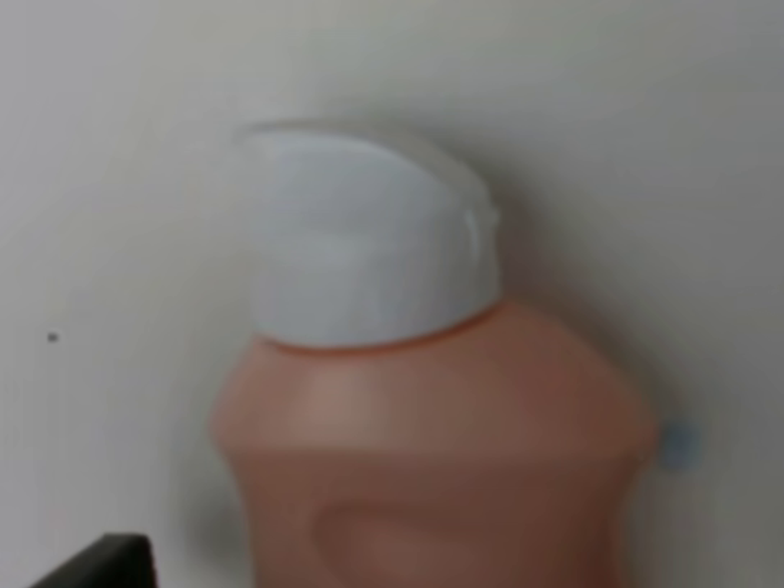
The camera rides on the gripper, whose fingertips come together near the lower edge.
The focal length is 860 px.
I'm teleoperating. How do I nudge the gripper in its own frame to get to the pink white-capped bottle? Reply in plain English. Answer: The displacement from the fingertips to the pink white-capped bottle in the end-effector frame is 0.8 centimeters left, 2.2 centimeters up and 0.6 centimeters back.
